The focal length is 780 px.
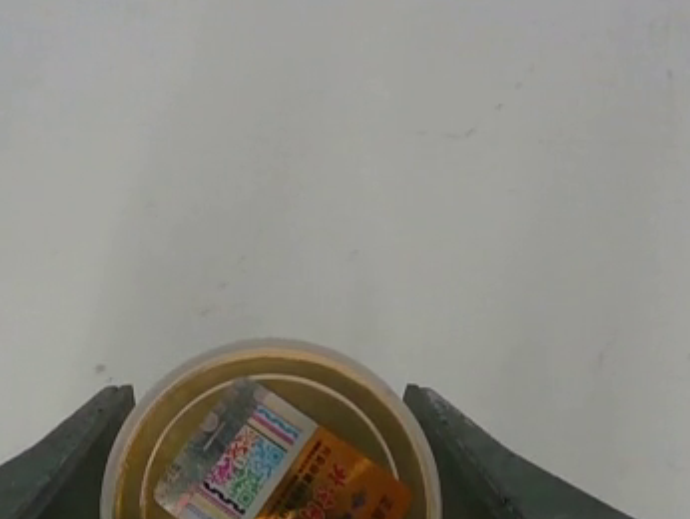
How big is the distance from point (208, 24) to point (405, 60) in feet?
0.347

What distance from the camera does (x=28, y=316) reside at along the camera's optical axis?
0.363 m

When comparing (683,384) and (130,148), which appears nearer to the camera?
(683,384)

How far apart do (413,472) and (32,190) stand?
324 millimetres

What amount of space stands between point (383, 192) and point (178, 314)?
111 mm

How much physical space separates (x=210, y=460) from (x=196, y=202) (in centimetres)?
27.2

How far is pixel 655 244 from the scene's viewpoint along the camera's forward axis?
13.88 inches

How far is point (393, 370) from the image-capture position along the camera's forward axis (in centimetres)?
34.1

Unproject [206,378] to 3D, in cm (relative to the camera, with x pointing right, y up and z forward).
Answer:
(-2.3, -1.9, 12.5)

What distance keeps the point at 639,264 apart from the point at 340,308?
13.1 centimetres

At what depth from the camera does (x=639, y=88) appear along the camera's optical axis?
1.248 ft

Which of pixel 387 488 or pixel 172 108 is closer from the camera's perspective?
pixel 387 488

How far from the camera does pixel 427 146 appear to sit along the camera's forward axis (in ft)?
1.241

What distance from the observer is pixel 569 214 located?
14.20 inches

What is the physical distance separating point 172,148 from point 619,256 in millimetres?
216

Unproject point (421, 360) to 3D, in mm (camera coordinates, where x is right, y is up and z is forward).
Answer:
(33, -44, 342)

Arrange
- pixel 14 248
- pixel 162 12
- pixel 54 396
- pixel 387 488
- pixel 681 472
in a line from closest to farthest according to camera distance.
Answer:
pixel 387 488 < pixel 681 472 < pixel 54 396 < pixel 14 248 < pixel 162 12

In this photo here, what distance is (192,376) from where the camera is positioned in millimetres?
125

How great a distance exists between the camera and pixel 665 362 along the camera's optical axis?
33.4 cm

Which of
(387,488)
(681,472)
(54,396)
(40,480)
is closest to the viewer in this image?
(40,480)

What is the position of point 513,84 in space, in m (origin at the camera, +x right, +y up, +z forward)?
(0.079, 0.082, 0.386)

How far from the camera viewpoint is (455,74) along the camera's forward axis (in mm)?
391

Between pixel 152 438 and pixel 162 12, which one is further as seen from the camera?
pixel 162 12
